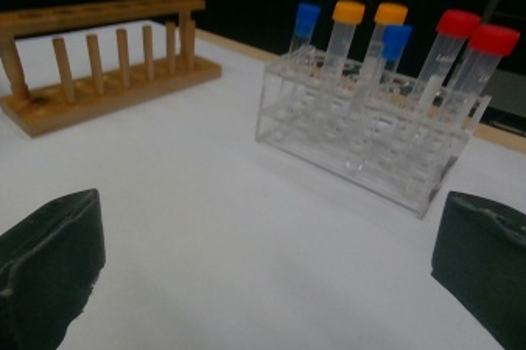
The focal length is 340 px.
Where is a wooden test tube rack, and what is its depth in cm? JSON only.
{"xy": [44, 109], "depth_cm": 30.7}
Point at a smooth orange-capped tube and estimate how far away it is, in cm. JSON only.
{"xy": [394, 14], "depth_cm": 24.8}
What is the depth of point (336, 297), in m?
0.19
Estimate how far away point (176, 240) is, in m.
0.21
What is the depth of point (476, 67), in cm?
19.4
